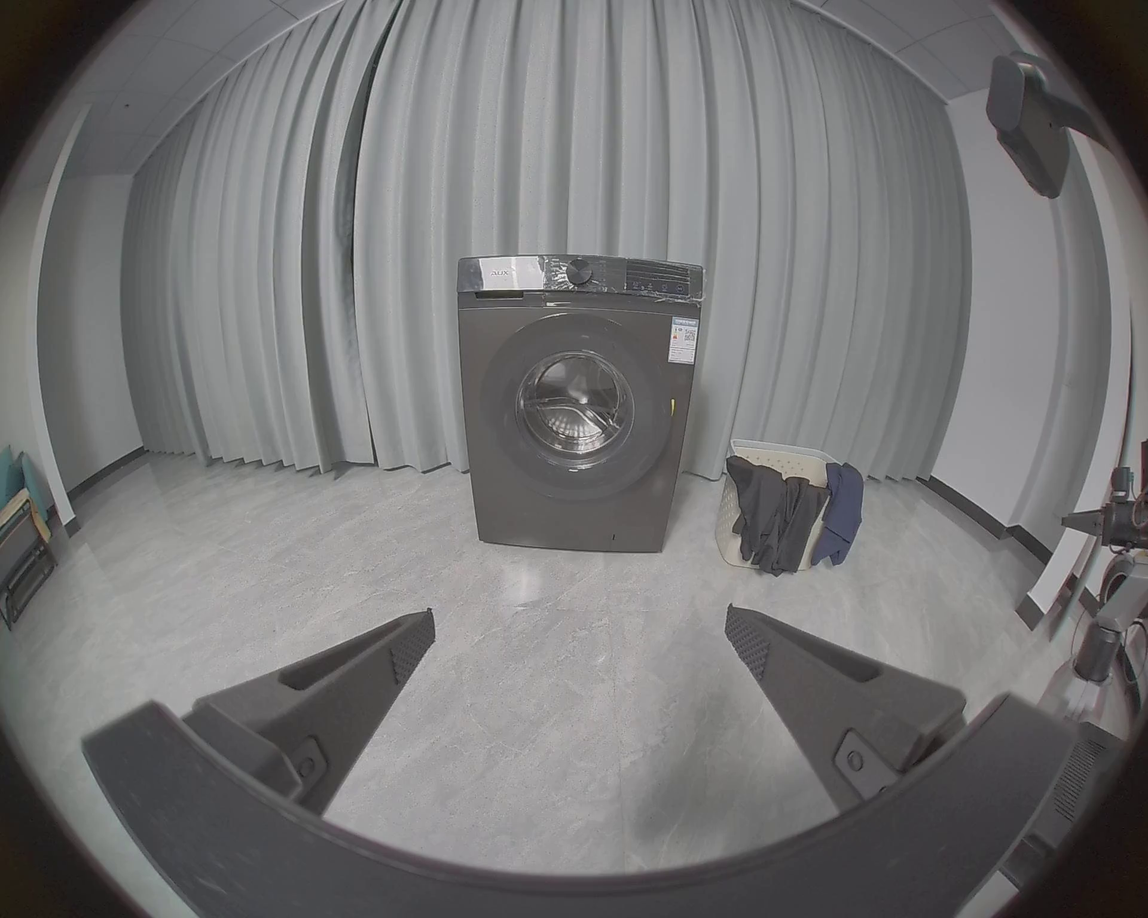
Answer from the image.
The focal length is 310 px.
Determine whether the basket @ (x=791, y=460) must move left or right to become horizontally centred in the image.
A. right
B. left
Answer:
B.
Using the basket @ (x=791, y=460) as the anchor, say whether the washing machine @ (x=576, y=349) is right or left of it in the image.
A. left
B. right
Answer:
A.
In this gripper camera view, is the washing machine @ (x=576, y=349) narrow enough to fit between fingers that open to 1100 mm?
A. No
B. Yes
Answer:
B.
